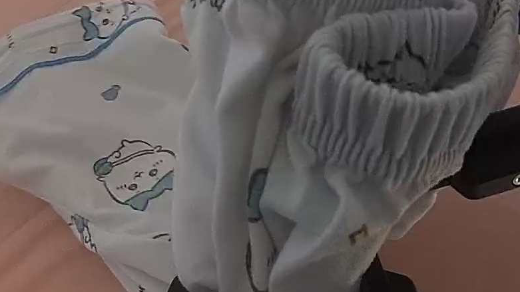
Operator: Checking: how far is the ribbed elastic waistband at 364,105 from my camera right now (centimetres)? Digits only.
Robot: 6.0
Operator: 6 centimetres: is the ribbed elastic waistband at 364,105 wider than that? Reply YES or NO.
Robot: NO
